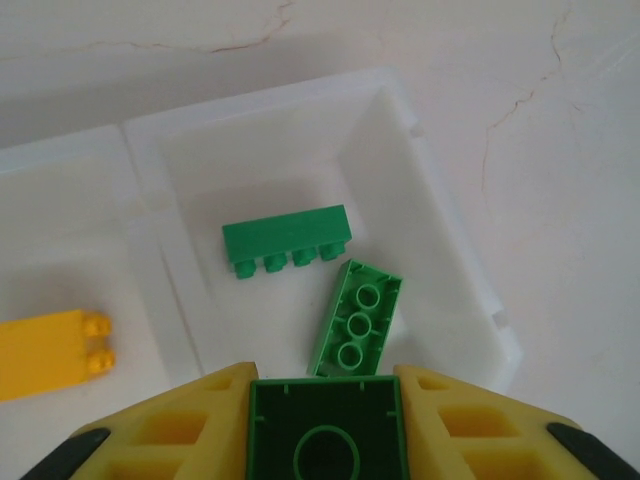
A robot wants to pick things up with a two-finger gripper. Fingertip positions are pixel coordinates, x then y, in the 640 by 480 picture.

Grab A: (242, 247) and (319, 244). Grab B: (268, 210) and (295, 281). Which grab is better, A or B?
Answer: B

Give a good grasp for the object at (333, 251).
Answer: [[274, 206], [292, 289]]

